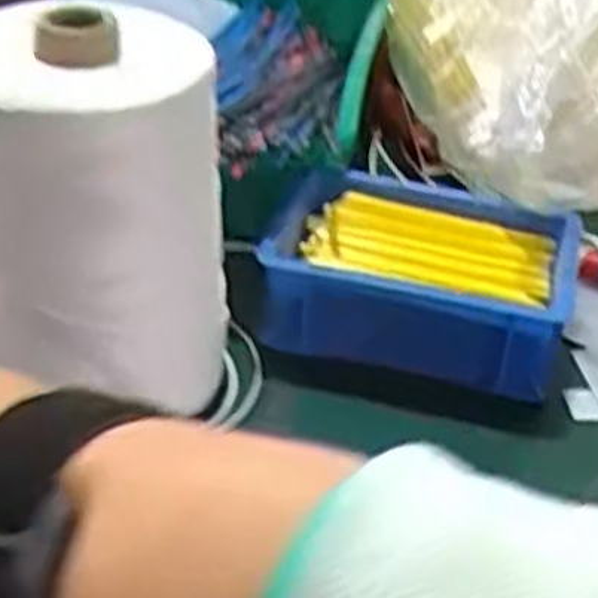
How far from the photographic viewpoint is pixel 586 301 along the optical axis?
23.52 inches

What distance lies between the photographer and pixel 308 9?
74.3 cm

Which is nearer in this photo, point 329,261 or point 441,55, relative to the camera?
point 329,261

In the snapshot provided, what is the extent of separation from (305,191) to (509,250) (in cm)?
10.5

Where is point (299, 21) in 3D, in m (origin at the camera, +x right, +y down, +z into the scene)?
(0.001, -0.178, 0.729)

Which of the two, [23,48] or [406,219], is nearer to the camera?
[23,48]

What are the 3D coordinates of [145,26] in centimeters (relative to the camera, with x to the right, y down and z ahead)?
(-5.9, -10.4, 43.6)

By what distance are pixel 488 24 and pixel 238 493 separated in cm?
49.3

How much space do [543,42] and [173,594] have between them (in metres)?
0.45

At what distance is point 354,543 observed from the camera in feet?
0.50

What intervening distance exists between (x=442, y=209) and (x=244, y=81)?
0.12 metres

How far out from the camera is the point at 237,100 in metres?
0.58

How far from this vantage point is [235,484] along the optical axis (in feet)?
0.59

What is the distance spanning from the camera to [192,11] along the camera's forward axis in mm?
751

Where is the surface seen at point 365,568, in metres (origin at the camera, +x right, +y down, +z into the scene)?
(0.009, 0.035, 0.150)

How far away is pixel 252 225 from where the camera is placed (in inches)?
22.42

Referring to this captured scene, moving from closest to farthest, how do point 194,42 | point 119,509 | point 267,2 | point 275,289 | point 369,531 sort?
point 369,531 < point 119,509 < point 194,42 < point 275,289 < point 267,2

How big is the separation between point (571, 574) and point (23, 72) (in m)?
0.35

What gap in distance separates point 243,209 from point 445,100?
0.15 metres

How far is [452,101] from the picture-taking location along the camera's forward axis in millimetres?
625

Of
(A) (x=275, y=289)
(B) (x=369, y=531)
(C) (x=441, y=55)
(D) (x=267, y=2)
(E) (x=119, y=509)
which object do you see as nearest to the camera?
(B) (x=369, y=531)

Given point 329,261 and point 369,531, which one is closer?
point 369,531

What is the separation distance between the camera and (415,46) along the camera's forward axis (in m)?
0.66
